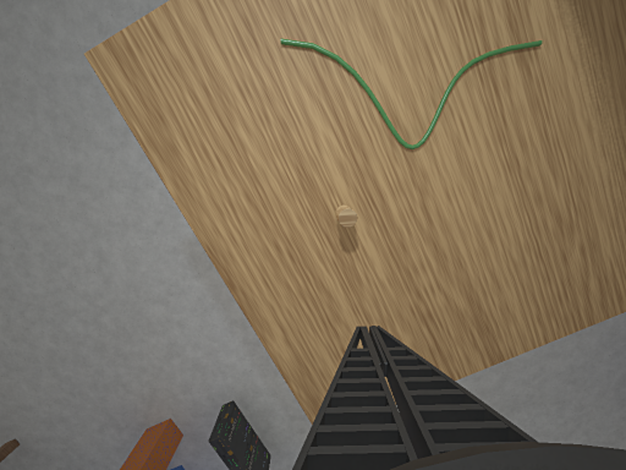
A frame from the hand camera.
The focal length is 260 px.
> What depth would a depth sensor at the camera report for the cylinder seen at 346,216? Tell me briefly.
That's 34.0 centimetres.
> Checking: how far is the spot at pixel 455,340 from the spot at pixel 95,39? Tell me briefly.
That's roughly 165.1 centimetres.
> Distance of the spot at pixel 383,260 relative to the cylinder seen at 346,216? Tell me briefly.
Around 11.1 centimetres.
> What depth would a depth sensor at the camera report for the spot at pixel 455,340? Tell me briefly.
It's about 43.4 centimetres away.
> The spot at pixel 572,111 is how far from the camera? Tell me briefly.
Looks like 35.6 centimetres.
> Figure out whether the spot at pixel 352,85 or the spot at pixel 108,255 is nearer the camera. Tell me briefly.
The spot at pixel 352,85 is nearer.
